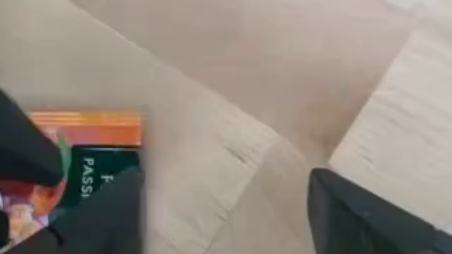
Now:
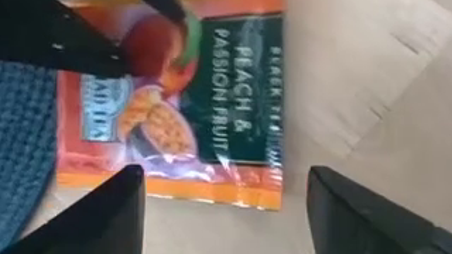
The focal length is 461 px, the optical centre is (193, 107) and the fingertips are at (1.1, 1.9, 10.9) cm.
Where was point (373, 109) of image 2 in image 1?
[218, 213]
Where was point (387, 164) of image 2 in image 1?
out of view
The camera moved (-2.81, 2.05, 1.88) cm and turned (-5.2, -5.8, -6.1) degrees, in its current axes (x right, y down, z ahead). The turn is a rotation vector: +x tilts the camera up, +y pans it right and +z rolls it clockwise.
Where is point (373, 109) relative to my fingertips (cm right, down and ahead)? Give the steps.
Match in image 1: (218, 213)
Lens distortion: small
With the camera's turn undone = (218, 213) rotated by (5.2, 5.8, 6.1) degrees = (255, 175)
Shift in x = 255 - 373 = -118 px
Pixels from centre = 255 - 193 = 62 px
Depth = (focal length * move right - pixels from centre * move ahead) / shift = (461 * (-2.81) - 62 * 1.88) / (-118) = (-1295.41 - 116.56) / (-118) = -1411.97 / (-118) = 12.0 cm
Right of the camera = (x - centre x) * depth / focal length = (373 - 193) * 12.0 / 461 = 4.7 cm
Down from the camera = (y - centre y) * depth / focal length = (109 - 107) * 12.0 / 461 = 0.1 cm
Offset = (right, down, depth) - fingertips = (4.7, 0.1, 12.0) - (1.1, 1.9, 10.9) = (3.6, -1.8, 1.1) cm
Between the fingers? no
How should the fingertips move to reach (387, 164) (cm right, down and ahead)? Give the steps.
Match in image 1: out of view, so can't triangulate
Depth by eye: about 11.8 cm
Right of the camera = (x - centre x) * depth / focal length = (387 - 193) * 11.8 / 461 = 5.0 cm
Down from the camera = (y - centre y) * depth / focal length = (164 - 107) * 11.8 / 461 = 1.5 cm
Offset = (right, down, depth) - fingertips = (5.0, 1.5, 11.8) - (1.1, 1.9, 10.9) = (3.9, -0.4, 0.9) cm
Between the fingers? maybe
